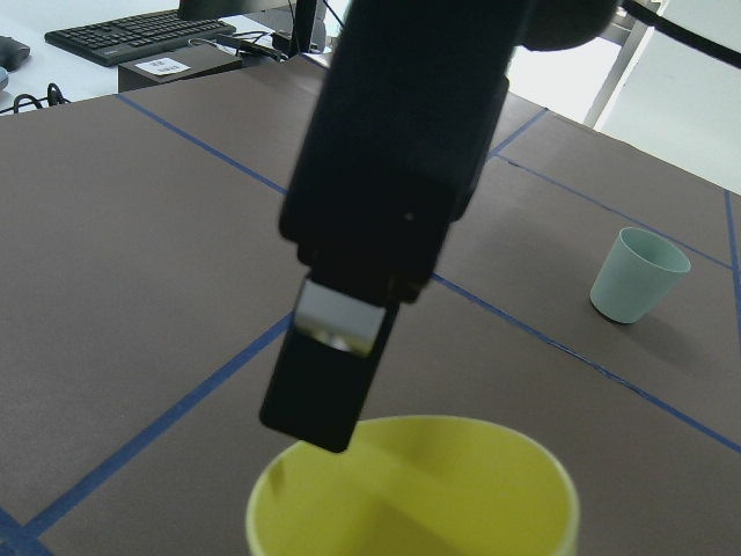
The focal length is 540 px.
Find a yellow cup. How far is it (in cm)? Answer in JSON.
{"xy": [428, 485], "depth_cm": 18.5}
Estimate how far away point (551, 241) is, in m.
0.694
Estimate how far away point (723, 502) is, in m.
0.424
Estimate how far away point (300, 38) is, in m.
1.049
